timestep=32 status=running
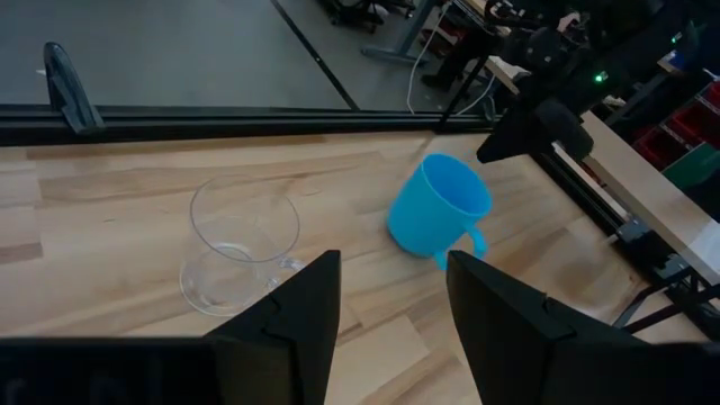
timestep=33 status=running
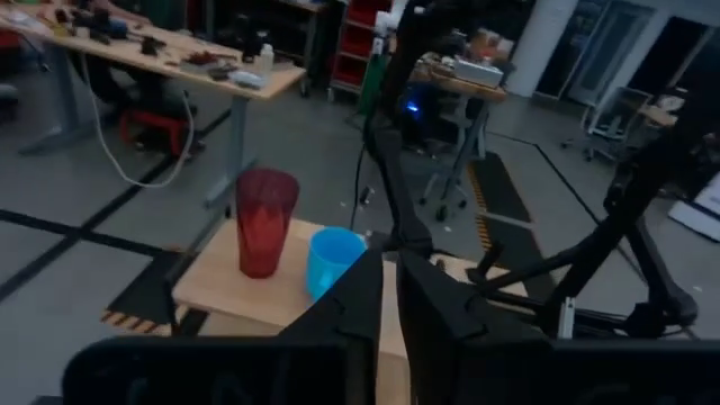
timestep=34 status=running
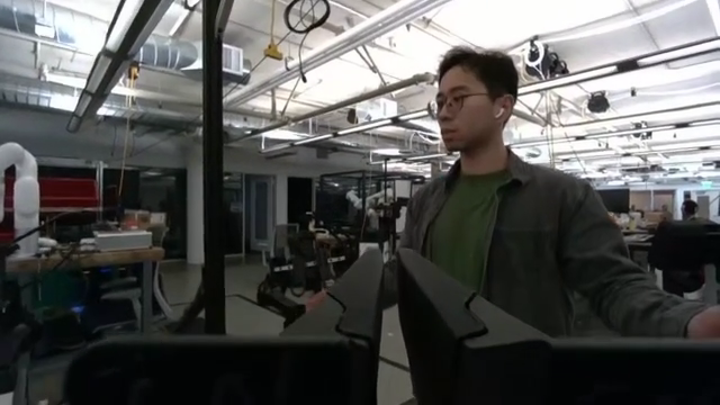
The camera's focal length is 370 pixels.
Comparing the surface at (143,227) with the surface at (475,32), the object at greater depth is the surface at (475,32).
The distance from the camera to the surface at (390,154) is 5881 mm.
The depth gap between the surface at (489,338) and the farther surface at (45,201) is 3314 mm.
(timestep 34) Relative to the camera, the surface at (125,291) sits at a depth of 2460 mm.
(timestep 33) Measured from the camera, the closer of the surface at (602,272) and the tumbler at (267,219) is the tumbler at (267,219).
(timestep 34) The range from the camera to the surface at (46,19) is 3015 mm.
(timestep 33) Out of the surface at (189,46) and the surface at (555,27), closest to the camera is the surface at (189,46).
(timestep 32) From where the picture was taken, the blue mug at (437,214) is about 364 mm away.
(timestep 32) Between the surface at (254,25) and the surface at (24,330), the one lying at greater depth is the surface at (254,25).
